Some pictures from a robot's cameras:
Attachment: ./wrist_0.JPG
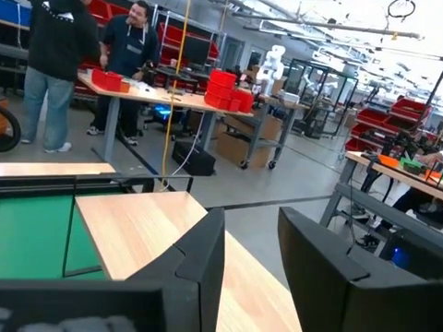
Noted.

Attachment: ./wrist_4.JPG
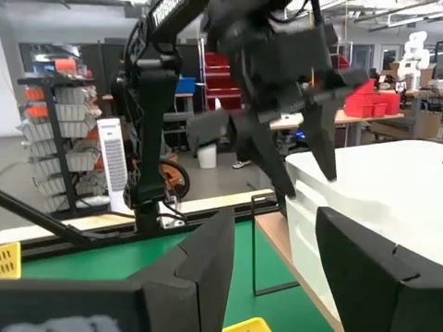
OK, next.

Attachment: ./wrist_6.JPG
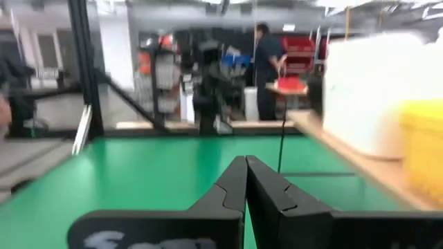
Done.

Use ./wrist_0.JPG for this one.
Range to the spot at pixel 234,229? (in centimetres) 244
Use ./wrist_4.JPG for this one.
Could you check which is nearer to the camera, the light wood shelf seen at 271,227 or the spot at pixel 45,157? light wood shelf seen at 271,227
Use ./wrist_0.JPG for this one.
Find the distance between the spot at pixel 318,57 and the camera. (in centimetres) 489
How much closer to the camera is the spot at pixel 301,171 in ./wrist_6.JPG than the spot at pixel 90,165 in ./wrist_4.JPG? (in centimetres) 205
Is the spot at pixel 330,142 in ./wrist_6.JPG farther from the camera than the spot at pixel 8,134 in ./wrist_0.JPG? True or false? false
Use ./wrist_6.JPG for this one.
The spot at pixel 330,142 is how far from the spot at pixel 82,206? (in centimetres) 41
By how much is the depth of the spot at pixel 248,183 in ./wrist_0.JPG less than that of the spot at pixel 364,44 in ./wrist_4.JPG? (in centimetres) 118
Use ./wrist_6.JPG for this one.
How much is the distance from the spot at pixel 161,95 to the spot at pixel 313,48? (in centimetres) 254
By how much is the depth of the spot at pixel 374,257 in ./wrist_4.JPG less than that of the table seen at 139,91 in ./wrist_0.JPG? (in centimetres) 248
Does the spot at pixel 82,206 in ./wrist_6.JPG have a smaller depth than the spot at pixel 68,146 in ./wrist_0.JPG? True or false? true
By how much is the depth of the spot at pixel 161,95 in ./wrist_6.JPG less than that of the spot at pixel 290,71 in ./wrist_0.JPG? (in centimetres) 232
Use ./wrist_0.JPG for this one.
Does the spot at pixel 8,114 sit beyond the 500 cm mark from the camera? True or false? false
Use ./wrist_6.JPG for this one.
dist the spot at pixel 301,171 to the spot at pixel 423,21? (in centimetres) 535
